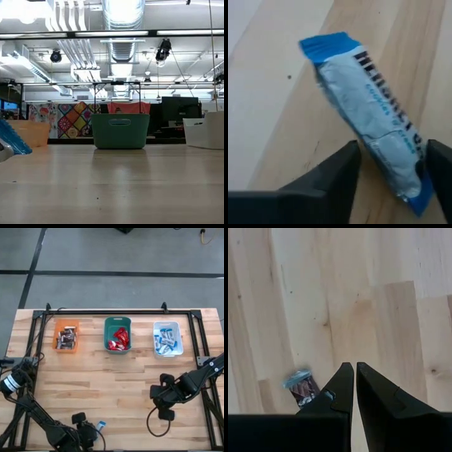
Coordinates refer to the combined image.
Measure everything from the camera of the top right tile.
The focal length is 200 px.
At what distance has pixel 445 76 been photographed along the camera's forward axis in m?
0.098

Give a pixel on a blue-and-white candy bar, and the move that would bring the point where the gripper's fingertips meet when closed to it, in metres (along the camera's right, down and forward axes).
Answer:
(373,118), offset (-0.014, -0.017, -0.019)

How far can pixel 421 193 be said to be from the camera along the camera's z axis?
0.281 ft

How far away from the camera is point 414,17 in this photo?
109 mm

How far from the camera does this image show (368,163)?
9.4 cm

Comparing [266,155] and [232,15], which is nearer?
[266,155]

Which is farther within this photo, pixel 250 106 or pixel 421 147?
pixel 250 106

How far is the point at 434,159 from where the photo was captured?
8.5 centimetres

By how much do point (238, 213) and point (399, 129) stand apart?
6.4 cm

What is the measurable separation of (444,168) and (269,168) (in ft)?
0.256

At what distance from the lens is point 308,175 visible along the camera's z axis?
70 millimetres

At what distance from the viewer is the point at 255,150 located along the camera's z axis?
0.102 m

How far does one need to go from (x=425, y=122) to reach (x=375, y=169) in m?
0.033

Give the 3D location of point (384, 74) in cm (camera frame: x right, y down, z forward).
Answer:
(2.3, -1.9, 10.2)

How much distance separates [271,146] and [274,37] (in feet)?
0.193

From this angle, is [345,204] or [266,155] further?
[266,155]

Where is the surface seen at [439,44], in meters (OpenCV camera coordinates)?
(0.054, -0.037, 0.103)

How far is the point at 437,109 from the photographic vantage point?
0.094m
